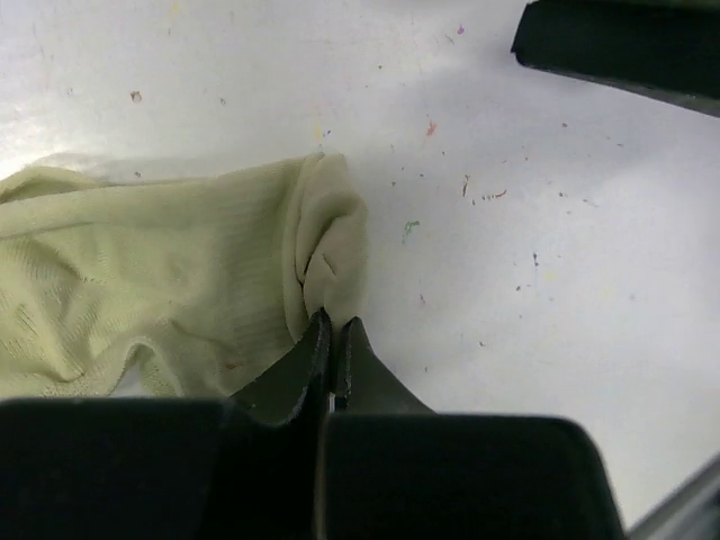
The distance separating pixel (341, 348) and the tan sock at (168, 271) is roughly 6.3 cm.
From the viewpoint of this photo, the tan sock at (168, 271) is 13.6 cm away.
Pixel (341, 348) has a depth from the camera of 11.0 cm.
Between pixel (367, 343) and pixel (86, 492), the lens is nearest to pixel (86, 492).
